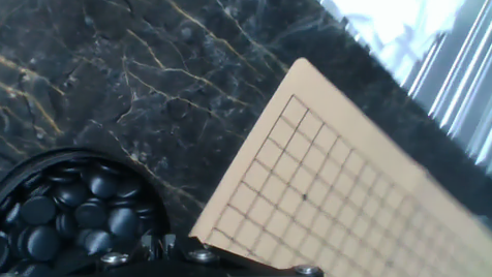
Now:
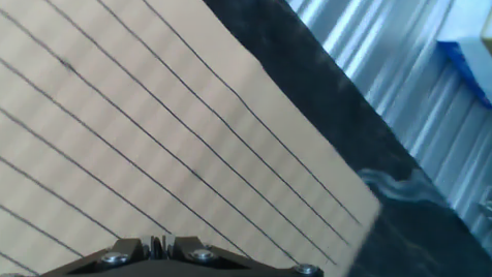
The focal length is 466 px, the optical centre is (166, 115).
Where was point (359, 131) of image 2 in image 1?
out of view
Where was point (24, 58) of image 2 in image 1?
[281, 198]
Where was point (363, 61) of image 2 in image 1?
out of view
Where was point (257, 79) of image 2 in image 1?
[425, 182]
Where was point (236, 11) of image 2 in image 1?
[406, 136]
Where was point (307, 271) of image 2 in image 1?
on the gripper
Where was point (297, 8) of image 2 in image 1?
[448, 123]
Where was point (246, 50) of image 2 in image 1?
[416, 162]
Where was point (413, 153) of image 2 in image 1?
out of view
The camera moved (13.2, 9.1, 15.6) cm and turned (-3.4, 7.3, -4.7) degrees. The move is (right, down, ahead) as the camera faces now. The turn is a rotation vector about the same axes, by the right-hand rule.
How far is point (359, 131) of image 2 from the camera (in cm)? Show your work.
In image 1: out of view, so can't triangulate
Depth ≈ 45.8 cm
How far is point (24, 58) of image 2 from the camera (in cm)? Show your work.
In image 1: (281, 198)
Lens distortion: small
Without the rotation = (281, 198) rotated by (3.4, -7.3, 4.7) degrees = (213, 175)
Parallax in x = 213 - 24 = 189 px
Pixels from centre = 213 - 166 = 47 px
Depth = (focal length × move right - pixels from centre × move ahead) / parallax = (466 × 13.2 - 47 × 15.6) / 189 = (6151.2 - 733.2) / 189 = 5418 / 189 = 28.7 cm
